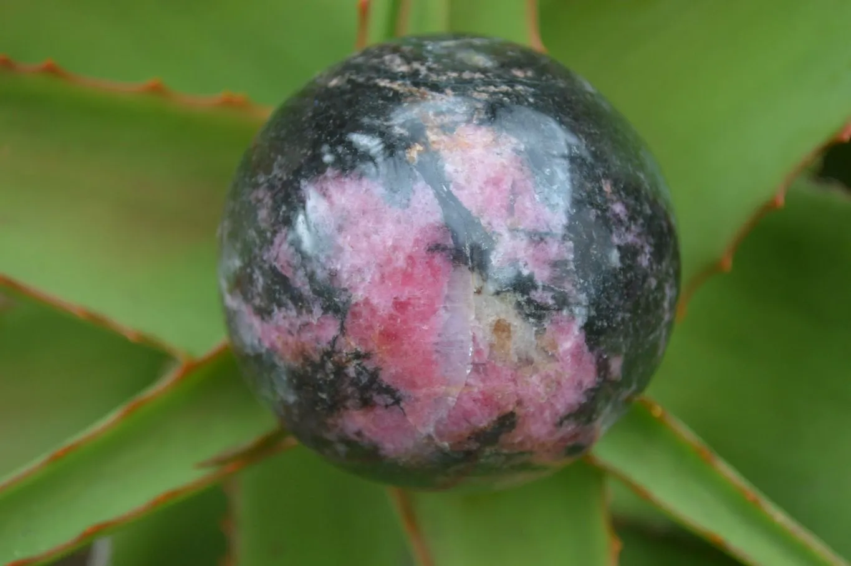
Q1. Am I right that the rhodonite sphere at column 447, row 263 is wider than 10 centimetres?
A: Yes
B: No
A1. B

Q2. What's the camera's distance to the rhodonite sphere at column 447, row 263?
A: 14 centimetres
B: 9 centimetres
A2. A

